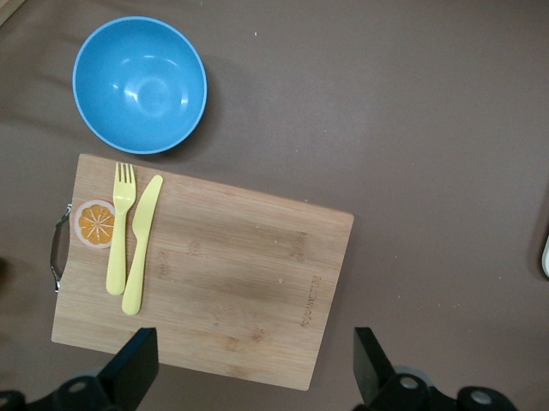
1. Tell me whether the orange located at x=94, y=217 is left or right of the end effector.
left
2. From the wrist camera view, is the wooden cutting board located at x=243, y=269 on the gripper's left side? Return a boolean.
True
3. Current distance from fingertips to the yellow knife located at x=143, y=214 (centimetres)?
27.3
